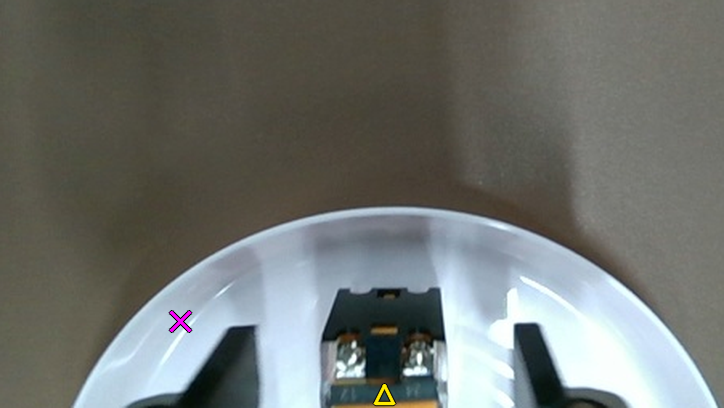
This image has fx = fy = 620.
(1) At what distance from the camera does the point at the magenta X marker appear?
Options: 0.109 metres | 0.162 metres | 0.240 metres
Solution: 0.162 metres
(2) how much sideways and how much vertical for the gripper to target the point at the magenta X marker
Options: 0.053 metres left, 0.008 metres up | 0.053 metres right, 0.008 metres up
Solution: 0.053 metres left, 0.008 metres up
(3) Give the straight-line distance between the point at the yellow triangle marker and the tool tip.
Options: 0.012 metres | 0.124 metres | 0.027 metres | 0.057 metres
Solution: 0.027 metres
